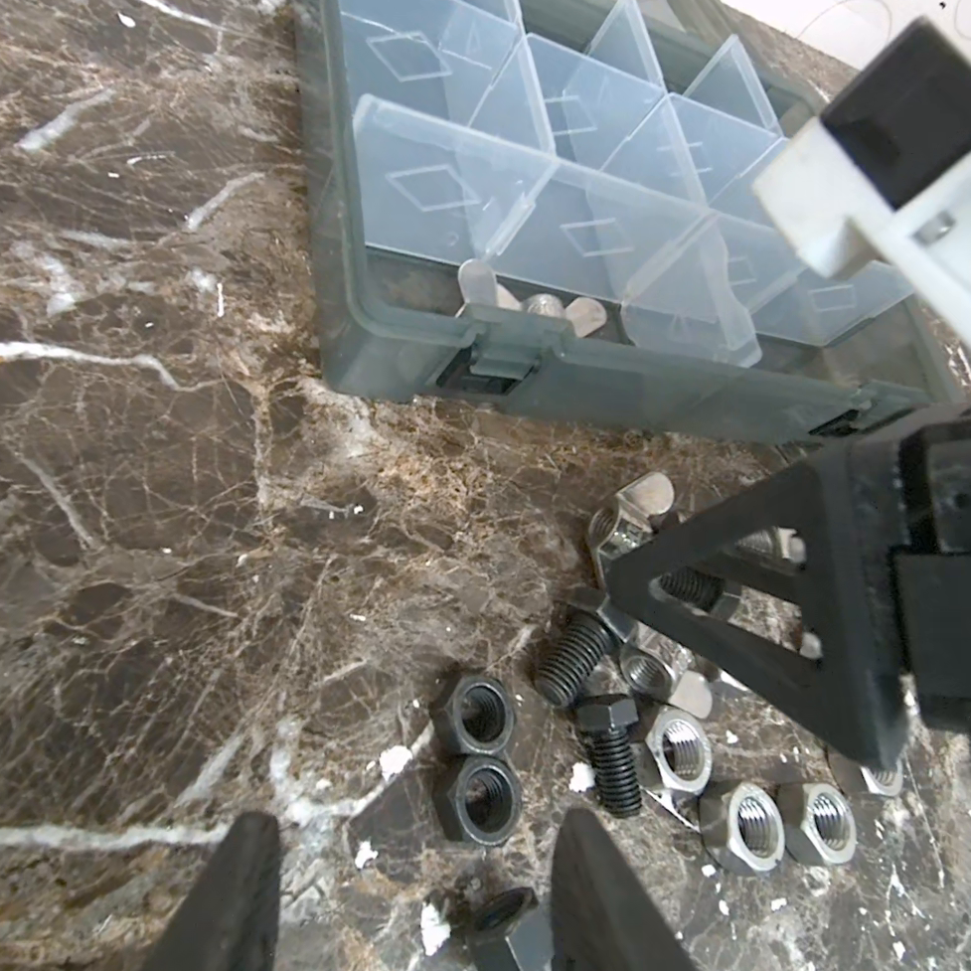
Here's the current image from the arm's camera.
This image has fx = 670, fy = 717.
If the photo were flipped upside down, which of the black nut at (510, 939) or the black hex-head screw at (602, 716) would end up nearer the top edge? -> the black nut
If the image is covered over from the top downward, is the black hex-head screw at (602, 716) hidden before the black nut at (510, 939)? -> yes
